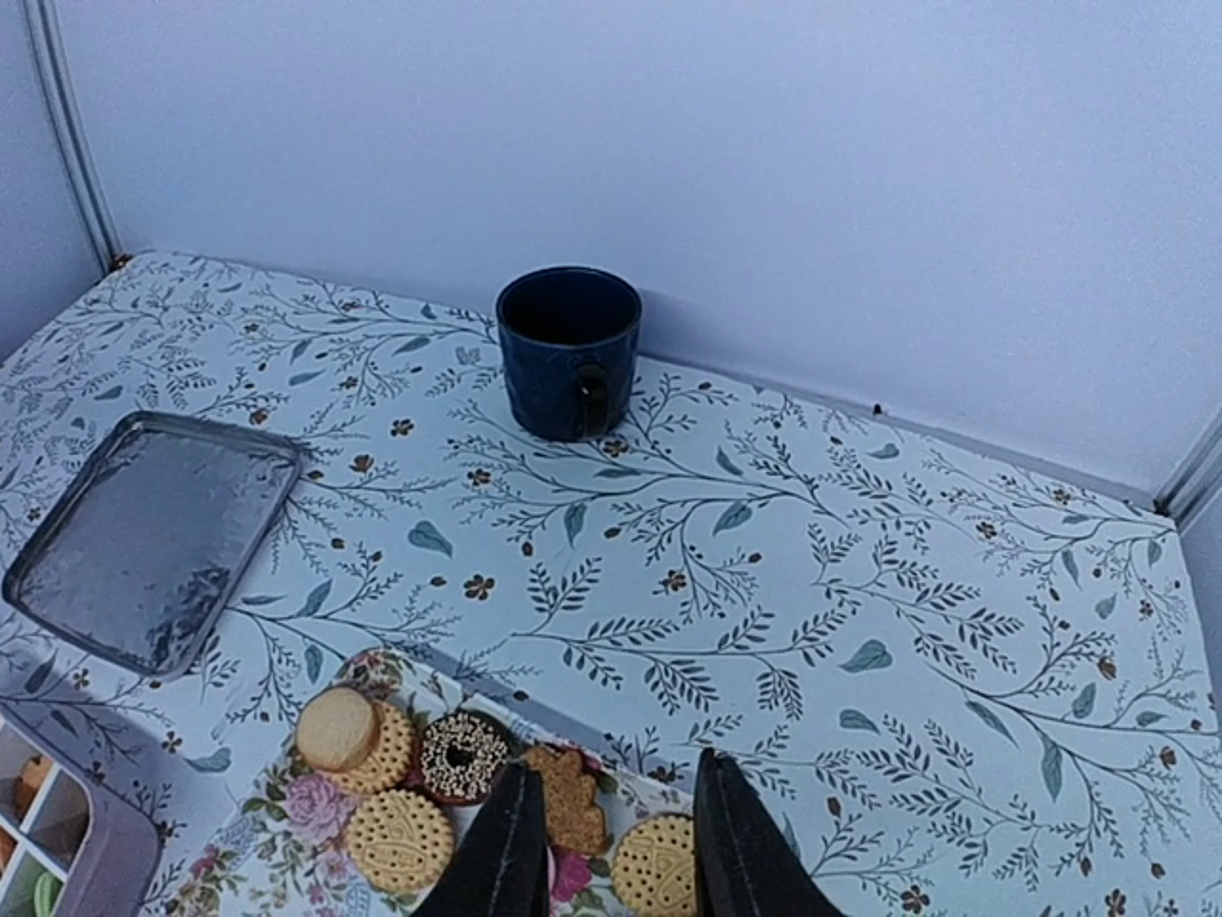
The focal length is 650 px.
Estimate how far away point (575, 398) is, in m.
0.388
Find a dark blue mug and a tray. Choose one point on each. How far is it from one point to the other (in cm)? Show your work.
Dark blue mug: pixel (569, 319), depth ≈ 43.4 cm
Tray: pixel (128, 572), depth ≈ 32.7 cm
Offset across the image ≈ 32.1 cm
Depth offset = 43.4 − 32.7 = 10.7 cm
Straight-line distance = √(offset across the image² + depth offset²) = √(32.1² + 10.7²) = 33.8 cm
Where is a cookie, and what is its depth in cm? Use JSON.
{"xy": [396, 839], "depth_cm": 23.6}
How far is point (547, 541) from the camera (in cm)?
37.2
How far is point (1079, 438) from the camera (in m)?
0.440
